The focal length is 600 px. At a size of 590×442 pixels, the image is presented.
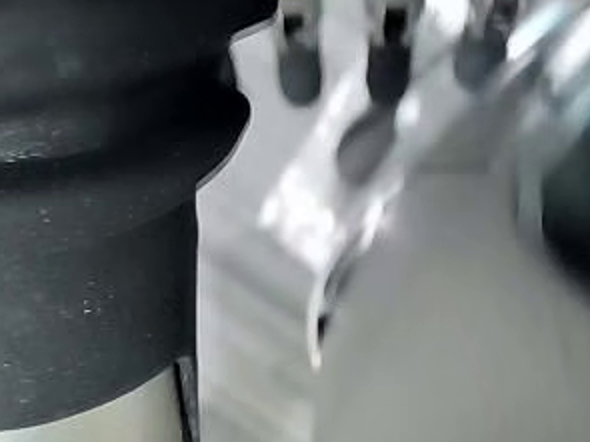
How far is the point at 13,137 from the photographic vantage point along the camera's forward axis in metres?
0.06

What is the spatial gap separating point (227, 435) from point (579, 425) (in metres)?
0.60

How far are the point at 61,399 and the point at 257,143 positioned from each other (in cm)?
51.8

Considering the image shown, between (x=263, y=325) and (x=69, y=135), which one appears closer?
(x=69, y=135)

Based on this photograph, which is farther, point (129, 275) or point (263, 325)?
point (263, 325)

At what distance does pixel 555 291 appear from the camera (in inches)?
5.33

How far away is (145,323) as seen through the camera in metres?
0.08

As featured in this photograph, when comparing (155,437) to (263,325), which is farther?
(263,325)

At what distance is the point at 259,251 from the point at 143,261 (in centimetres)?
53.9

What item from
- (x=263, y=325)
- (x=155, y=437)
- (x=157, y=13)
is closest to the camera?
(x=157, y=13)

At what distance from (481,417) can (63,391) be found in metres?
0.09

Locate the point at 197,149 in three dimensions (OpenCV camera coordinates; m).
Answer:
(-0.011, -0.008, 0.067)

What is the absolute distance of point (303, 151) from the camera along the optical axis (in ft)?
1.91

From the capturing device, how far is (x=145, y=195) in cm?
6.4

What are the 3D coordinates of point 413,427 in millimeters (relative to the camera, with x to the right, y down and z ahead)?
(27, 47, 142)

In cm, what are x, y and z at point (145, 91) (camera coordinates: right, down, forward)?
(-1.5, -1.3, 6.1)

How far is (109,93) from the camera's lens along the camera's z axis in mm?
59

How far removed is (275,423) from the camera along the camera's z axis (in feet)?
2.15

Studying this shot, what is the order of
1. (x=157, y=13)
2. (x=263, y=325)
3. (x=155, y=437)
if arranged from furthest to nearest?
(x=263, y=325), (x=155, y=437), (x=157, y=13)

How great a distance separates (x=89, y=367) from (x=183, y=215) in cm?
2.2

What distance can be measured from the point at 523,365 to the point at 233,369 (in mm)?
544

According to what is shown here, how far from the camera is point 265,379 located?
645 millimetres

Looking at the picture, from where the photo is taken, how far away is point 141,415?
8.6 centimetres
